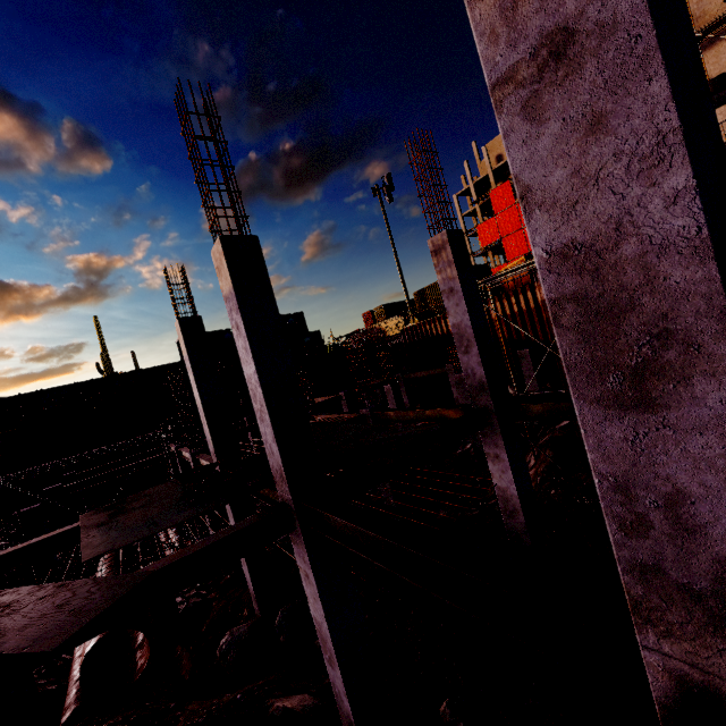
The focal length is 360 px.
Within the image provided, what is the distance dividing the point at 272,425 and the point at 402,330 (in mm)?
24052

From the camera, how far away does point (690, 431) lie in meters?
1.41

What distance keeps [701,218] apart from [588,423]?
915 millimetres

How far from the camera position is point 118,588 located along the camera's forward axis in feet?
13.8

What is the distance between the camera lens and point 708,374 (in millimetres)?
1326

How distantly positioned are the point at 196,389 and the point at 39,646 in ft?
21.4

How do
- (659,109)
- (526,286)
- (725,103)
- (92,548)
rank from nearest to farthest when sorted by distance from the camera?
(659,109)
(92,548)
(725,103)
(526,286)

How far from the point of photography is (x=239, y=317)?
17.7 feet

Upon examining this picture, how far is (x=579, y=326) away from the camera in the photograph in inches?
64.7

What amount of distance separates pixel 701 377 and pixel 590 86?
1.19m

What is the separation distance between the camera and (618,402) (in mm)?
1584

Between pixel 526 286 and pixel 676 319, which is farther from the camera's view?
pixel 526 286

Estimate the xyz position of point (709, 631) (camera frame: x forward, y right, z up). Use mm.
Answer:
(1506, 1438, -1113)

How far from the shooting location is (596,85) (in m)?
1.40

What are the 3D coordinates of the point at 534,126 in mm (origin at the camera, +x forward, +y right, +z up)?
(1603, 759, 1044)

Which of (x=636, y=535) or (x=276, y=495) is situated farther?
(x=276, y=495)

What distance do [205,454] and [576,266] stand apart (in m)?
14.1

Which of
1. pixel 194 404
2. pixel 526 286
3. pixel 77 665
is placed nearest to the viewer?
pixel 77 665

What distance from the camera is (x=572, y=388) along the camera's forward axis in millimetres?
1730

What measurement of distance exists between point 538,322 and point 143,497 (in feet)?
63.1

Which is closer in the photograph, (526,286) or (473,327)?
(473,327)

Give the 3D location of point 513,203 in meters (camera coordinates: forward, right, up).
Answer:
(57.62, 23.86, 25.30)

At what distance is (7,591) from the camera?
5074 millimetres
